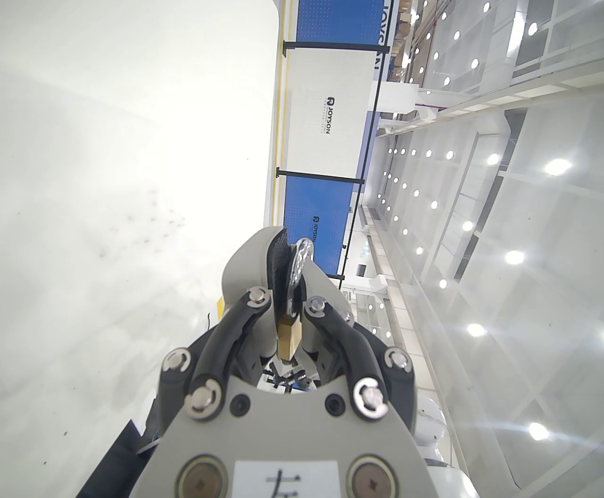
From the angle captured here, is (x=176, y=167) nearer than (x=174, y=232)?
Yes

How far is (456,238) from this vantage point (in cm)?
959.9

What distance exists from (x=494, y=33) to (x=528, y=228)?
6.919 m

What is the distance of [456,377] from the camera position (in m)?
7.893

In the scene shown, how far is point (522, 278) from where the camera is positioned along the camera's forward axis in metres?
6.923

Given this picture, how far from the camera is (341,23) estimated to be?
2.241 meters

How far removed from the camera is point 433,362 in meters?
8.975

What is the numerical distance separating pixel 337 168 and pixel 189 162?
293.6cm

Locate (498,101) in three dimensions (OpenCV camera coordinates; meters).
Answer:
(6.949, -5.040, 7.018)

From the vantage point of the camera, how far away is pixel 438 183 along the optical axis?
34.475ft

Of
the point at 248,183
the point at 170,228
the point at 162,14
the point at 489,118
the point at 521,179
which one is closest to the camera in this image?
the point at 162,14

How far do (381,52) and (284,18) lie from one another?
3.613 feet

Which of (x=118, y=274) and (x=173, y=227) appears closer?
(x=118, y=274)

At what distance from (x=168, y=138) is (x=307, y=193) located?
10.027ft

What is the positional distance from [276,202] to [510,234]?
9.053 m

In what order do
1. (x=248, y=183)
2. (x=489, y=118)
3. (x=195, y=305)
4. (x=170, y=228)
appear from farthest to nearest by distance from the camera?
(x=489, y=118) → (x=248, y=183) → (x=195, y=305) → (x=170, y=228)

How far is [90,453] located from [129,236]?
9.69 inches

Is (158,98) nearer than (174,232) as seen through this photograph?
Yes

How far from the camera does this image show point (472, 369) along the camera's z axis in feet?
24.605

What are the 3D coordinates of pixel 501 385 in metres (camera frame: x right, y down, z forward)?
(6.396, 4.146, 6.397)

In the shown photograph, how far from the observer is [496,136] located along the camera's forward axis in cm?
845.2

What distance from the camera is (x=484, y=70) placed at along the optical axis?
7457 millimetres

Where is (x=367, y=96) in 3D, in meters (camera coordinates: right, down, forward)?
(0.848, -1.763, 2.528)
